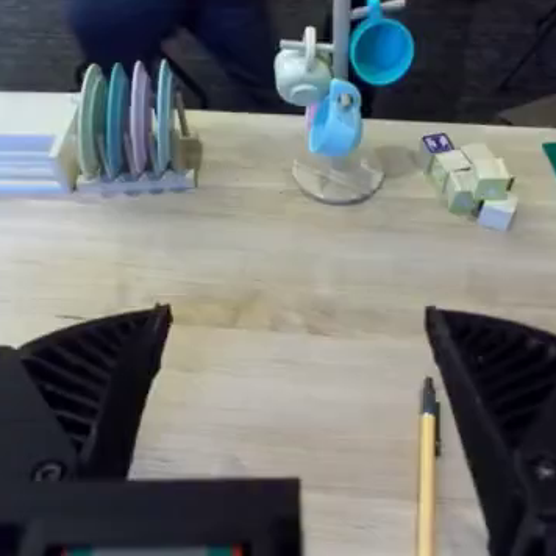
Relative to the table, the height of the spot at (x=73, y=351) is 33 cm.
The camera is 44 cm above the table.
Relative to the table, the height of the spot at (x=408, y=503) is 0 cm.
